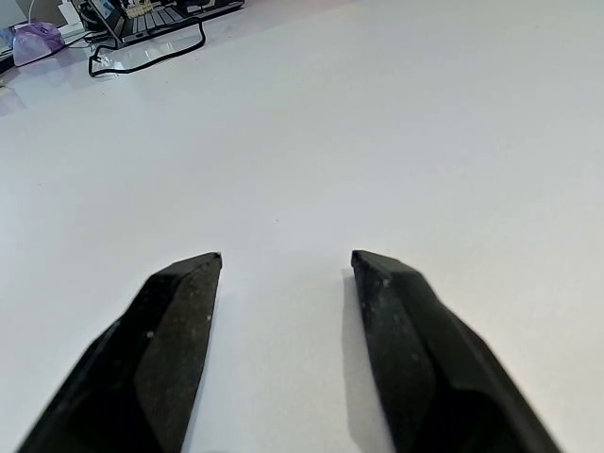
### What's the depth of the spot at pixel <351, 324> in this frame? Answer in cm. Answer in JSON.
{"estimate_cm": 9.4}

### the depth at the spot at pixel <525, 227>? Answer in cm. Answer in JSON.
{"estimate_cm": 10.8}

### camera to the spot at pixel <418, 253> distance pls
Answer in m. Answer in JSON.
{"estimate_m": 0.108}

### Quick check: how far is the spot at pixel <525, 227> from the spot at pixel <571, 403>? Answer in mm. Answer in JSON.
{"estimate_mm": 61}

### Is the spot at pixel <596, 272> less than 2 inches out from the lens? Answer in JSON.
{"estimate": false}

